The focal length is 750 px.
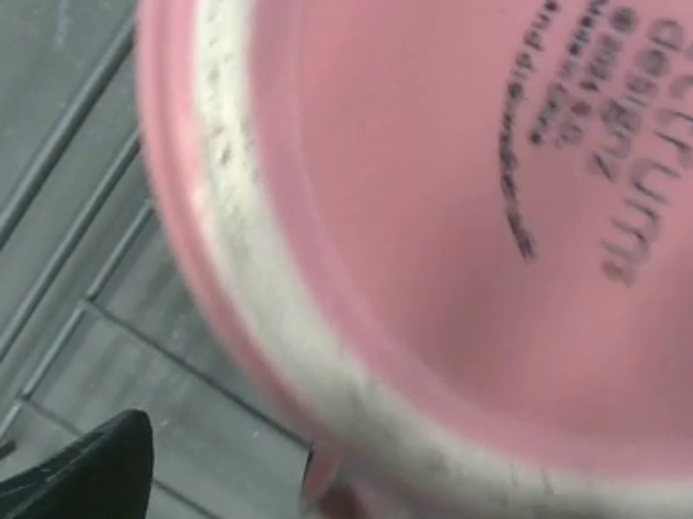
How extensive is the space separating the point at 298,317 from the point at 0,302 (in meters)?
0.168

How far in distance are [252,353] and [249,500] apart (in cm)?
16.4

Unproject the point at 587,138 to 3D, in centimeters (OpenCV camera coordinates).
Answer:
(2.0, -1.0, 6.2)

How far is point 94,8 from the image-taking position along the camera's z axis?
19.3 cm

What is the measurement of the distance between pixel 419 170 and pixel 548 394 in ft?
0.075

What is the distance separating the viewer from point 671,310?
6.4 centimetres

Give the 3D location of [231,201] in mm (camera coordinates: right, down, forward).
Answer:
(-9, -5, 60)

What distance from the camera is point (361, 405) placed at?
6.4 centimetres

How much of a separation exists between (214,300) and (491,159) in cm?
2.5

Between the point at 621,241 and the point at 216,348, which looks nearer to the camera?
the point at 621,241

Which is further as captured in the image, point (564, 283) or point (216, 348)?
point (216, 348)

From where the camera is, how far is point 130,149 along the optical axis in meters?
0.198

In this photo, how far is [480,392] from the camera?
6.5 centimetres

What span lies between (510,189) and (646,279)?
1.4 cm

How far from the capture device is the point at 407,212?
0.205 ft

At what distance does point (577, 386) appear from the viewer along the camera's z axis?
6.6cm

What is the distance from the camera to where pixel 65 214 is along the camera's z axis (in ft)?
0.658

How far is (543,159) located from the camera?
62 mm

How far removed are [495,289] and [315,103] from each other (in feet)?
0.070

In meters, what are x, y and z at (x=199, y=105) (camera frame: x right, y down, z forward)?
(-0.011, -0.012, 0.058)
